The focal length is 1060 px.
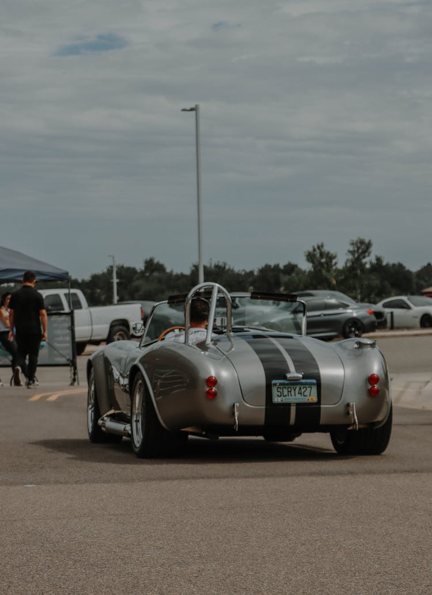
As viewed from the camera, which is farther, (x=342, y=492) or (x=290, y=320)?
(x=290, y=320)

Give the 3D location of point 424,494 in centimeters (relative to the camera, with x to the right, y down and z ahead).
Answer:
(132, 125, 674)

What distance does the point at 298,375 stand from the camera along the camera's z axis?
8156mm

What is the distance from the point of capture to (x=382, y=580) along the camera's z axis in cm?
447

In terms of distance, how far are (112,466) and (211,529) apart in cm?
274

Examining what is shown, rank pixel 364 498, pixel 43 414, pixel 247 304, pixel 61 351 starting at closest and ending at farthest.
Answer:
pixel 364 498 < pixel 247 304 < pixel 43 414 < pixel 61 351

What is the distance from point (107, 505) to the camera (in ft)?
20.9

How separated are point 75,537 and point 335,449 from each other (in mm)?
4360

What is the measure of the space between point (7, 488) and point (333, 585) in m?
3.30

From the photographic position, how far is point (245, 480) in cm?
738

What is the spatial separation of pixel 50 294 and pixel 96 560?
91.8 feet

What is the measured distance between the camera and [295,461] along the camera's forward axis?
28.1 feet

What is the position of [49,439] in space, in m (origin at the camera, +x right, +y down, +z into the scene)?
(-1.65, 1.41, 10.55)

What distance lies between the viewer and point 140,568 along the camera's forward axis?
4.73 m

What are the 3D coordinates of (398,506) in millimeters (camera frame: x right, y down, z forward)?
(1085, 1238, 6305)

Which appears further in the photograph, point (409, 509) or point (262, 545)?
point (409, 509)

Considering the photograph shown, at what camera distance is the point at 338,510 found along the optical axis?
242 inches

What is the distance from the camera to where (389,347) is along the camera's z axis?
1130 inches

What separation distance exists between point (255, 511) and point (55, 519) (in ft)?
3.76

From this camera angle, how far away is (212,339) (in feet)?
28.6

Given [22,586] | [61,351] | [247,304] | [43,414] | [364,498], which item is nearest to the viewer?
[22,586]

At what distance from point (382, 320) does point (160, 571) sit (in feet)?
113

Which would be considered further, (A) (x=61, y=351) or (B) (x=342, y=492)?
(A) (x=61, y=351)
